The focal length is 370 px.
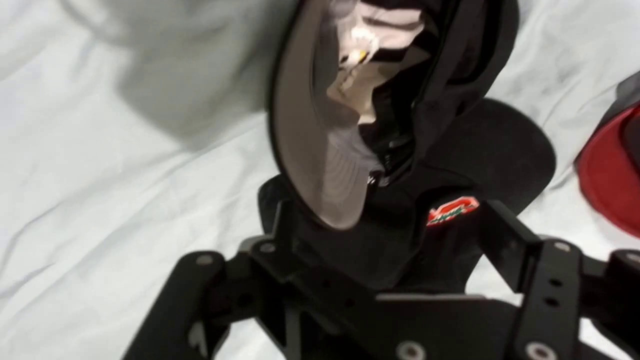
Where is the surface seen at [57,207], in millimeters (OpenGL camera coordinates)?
(-236, -23, -327)

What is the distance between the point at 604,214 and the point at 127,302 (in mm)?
487

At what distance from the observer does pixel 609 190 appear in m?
0.353

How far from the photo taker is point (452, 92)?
10.42 inches

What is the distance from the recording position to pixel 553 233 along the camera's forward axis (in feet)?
1.259

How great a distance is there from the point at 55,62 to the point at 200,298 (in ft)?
0.907

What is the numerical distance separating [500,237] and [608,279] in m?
0.036

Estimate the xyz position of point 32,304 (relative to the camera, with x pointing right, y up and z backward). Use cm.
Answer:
(-29.2, -12.4, -37.1)

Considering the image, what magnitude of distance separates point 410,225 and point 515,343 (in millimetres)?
243

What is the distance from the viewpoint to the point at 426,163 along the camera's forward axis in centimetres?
32.1

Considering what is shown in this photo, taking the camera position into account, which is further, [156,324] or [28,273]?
[28,273]

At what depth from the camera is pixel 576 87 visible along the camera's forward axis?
31.4 centimetres

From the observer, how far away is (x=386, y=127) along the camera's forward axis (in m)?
0.275

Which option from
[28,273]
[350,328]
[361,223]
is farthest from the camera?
[28,273]

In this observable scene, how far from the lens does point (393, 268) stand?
1.039ft

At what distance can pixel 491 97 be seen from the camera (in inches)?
12.22

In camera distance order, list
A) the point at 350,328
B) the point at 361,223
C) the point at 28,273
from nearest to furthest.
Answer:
the point at 350,328 → the point at 361,223 → the point at 28,273

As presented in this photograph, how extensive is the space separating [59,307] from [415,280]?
1.179 ft

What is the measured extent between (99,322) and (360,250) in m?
0.293

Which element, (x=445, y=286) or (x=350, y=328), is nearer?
(x=350, y=328)

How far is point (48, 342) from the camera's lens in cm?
39.4

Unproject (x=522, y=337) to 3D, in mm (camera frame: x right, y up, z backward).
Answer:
(40, -31, -74)

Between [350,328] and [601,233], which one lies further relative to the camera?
[601,233]
